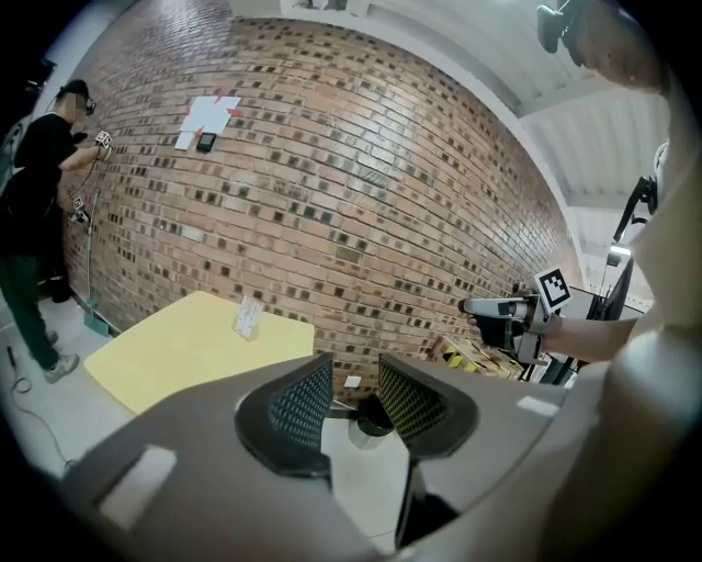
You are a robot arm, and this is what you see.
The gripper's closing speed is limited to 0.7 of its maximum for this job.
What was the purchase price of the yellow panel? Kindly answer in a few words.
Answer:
Cannot be determined from the photo.
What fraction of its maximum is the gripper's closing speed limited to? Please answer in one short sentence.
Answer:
The gripper's closing speed is limited to 0.7 of its maximum.
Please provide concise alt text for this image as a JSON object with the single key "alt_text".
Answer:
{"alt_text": "Fisheye view past two dark gripper fingers toward a brick wall, with a yellow panel and two people nearby."}
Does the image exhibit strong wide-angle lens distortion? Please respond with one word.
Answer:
Yes
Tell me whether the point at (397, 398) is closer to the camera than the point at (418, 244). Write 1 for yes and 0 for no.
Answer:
1
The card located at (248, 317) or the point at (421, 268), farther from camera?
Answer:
The point at (421, 268)
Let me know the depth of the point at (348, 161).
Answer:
632 mm
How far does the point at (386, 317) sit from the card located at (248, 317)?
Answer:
649 mm
